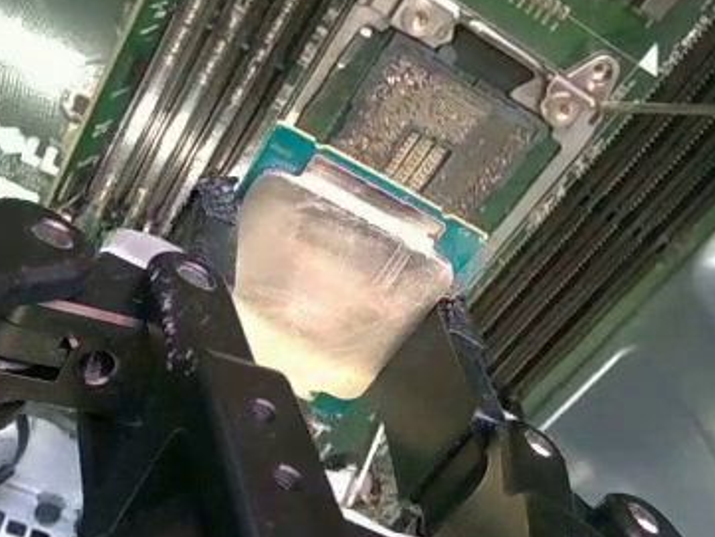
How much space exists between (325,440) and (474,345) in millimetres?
146

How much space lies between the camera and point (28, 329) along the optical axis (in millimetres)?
95

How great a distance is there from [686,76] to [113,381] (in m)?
0.179

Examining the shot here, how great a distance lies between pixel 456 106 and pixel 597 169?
0.046m

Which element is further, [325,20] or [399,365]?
[325,20]

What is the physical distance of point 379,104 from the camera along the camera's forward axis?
216mm

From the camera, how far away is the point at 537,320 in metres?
0.258

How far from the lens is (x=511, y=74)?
0.215 meters

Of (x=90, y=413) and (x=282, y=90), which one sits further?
(x=282, y=90)

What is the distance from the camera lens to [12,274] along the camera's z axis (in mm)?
89

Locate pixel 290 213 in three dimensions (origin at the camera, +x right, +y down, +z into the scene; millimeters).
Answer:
(-12, -10, 139)

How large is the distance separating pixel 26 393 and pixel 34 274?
16 millimetres

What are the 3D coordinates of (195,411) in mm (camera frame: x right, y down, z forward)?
(-18, 16, 84)

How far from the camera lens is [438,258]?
0.482 feet

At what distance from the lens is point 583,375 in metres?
0.268

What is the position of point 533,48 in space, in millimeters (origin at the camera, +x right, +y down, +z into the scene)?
(45, -57, 214)

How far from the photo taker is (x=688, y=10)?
213 millimetres

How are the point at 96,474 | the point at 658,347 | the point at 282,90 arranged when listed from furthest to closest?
the point at 658,347 > the point at 282,90 > the point at 96,474

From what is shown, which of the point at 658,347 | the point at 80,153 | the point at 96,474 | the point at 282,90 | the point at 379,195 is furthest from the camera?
the point at 658,347

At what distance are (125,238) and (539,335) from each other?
16.9 cm

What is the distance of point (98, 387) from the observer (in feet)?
0.336

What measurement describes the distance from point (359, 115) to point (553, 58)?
5.2 centimetres

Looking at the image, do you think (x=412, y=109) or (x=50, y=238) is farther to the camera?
(x=412, y=109)
